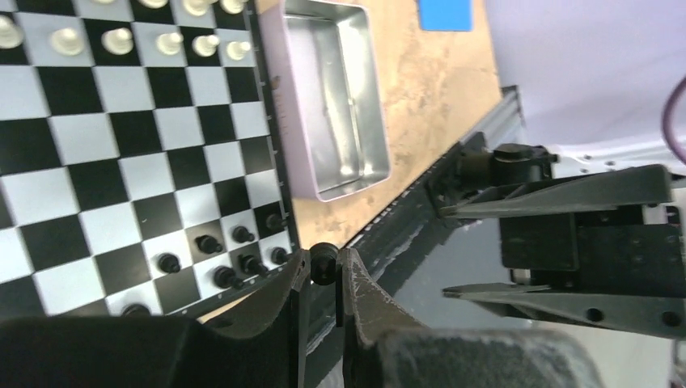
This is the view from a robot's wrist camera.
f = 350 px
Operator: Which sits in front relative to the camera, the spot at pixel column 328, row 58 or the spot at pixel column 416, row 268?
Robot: the spot at pixel column 328, row 58
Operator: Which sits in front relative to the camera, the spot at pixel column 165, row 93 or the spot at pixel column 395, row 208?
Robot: the spot at pixel column 165, row 93
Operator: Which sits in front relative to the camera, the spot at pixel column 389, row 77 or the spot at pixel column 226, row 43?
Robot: the spot at pixel column 226, row 43
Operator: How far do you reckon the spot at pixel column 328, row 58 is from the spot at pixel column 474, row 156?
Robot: approx. 299 mm
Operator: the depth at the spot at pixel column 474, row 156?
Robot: approx. 566 mm
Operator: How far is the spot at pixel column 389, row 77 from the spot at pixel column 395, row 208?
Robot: approx. 181 mm
